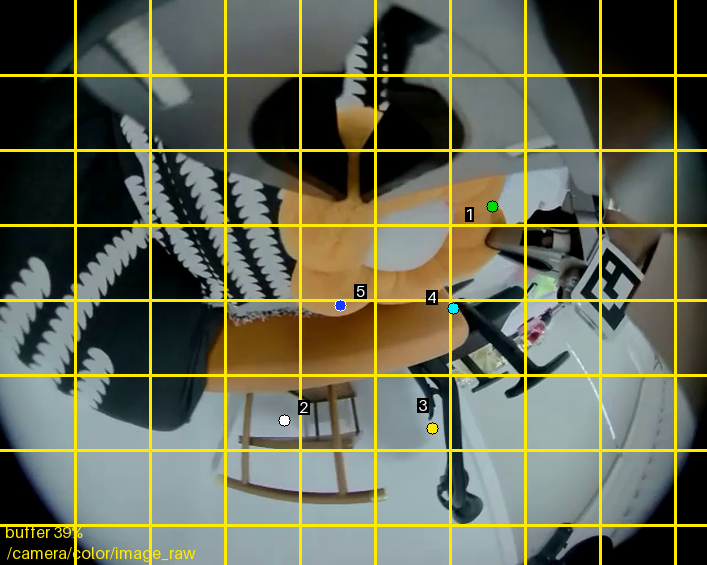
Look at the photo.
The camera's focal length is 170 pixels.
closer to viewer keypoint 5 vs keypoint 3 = Keypoint 5.
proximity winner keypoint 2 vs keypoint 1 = Keypoint 1.
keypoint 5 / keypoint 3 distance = 110 cm.
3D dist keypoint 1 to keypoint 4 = 23 cm.
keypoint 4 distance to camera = 32 cm.
